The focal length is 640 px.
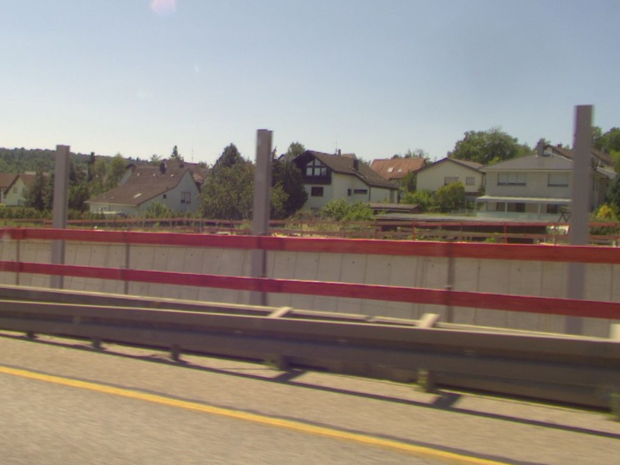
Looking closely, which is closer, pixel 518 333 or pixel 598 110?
pixel 598 110

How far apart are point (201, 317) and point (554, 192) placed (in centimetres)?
4785

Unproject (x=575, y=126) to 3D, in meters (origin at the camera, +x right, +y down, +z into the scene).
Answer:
(3.63, -1.44, 9.63)

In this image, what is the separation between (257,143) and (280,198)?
6285 cm

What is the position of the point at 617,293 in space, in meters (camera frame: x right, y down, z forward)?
(12.42, 2.36, 29.18)

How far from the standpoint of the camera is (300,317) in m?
34.4

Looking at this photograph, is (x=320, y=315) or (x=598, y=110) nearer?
(x=598, y=110)

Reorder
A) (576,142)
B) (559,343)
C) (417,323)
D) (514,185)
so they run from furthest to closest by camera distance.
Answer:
1. (514,185)
2. (417,323)
3. (559,343)
4. (576,142)

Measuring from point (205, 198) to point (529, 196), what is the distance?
34.6m

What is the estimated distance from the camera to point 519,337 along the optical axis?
1191 inches

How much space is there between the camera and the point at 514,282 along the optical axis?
1209 inches

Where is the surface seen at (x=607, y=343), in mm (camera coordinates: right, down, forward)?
(11884, 4306, 28989)

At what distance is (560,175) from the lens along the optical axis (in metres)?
71.8

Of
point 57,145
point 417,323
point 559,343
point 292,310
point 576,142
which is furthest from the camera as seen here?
point 292,310

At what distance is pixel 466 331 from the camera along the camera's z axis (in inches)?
1224

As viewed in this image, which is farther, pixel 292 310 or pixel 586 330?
pixel 292 310

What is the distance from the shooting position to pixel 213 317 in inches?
1437

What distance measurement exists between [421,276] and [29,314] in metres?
26.7

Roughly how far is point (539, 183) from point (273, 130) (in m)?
65.7

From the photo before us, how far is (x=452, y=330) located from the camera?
103 feet

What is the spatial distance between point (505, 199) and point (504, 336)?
140 ft

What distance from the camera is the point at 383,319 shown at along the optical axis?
107 feet

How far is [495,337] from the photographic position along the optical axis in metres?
30.6
